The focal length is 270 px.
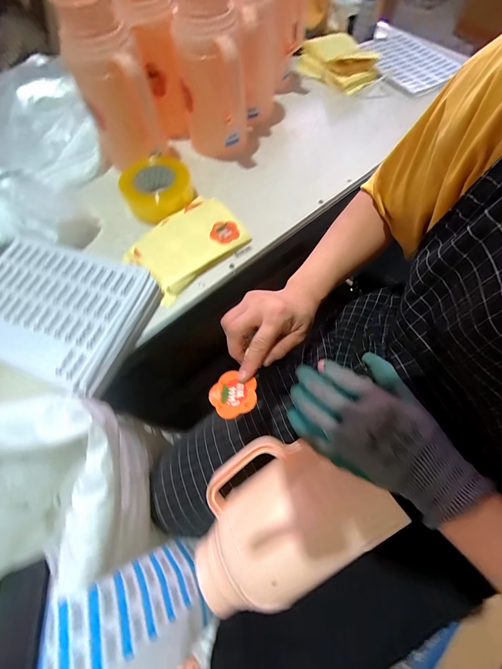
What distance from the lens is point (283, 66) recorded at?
0.69 meters

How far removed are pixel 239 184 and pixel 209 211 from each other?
139 mm

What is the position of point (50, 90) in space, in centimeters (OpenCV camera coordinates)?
(-51.3, -62.6, 68.3)

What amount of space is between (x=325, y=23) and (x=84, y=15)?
2.438ft

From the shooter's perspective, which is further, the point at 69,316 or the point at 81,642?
the point at 69,316

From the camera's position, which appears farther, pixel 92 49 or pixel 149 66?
pixel 149 66

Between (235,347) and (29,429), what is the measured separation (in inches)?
10.18

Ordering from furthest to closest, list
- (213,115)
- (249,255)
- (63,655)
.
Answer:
(213,115)
(249,255)
(63,655)

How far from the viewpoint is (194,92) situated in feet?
1.72

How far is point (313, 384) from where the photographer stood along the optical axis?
284 mm

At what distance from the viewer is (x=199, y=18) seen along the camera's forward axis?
0.44 meters

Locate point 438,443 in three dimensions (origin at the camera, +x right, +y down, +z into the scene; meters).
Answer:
(0.170, 0.098, 0.241)

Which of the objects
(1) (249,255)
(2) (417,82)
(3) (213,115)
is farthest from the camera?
(2) (417,82)

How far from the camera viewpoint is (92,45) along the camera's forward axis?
431 mm

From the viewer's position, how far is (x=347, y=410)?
260 mm

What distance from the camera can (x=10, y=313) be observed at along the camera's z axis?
1.380 ft

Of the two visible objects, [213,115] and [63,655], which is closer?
[63,655]

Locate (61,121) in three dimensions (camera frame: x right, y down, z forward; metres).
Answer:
(-0.452, -0.507, 0.634)

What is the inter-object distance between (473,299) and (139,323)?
423 millimetres

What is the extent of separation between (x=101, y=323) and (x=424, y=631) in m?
0.58

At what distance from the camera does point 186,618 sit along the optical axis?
322 millimetres

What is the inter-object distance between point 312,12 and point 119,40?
0.62 m

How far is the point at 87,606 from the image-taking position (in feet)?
0.87
